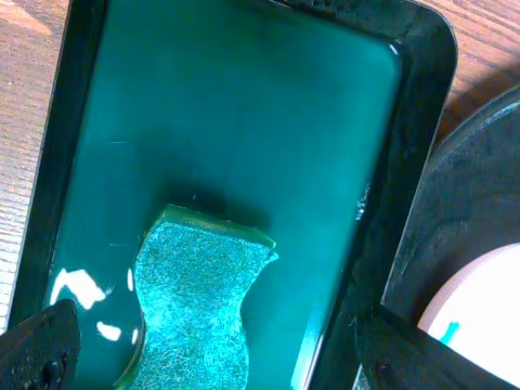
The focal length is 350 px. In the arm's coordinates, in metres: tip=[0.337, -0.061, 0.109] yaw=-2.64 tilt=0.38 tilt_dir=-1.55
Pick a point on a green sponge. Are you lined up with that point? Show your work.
Green sponge: pixel (206, 255)
Going straight down, the gripper lands at: (185, 238)
Error right in the image ≈ 0.011 m
Error up in the image ≈ -0.009 m
Image right, in the arm's axes = (cos(yaw), sin(yaw)) = (cos(-2.64), sin(-2.64)) = (-0.877, -0.481)
Image up, in the arm's axes = (-sin(yaw), cos(yaw)) = (0.481, -0.877)
Move = error right × image right + error up × image up = 0.011 × (-0.877, -0.481) + (-0.009) × (0.481, -0.877) = (-0.014, 0.003) m
Goal = tip + move = (0.337, -0.061) + (-0.014, 0.003) = (0.323, -0.058) m
Distance to move = √((-0.014)² + 0.003²) = 0.014 m
Lined up (within 0.02 m)? 0.014 < 0.02, so yes
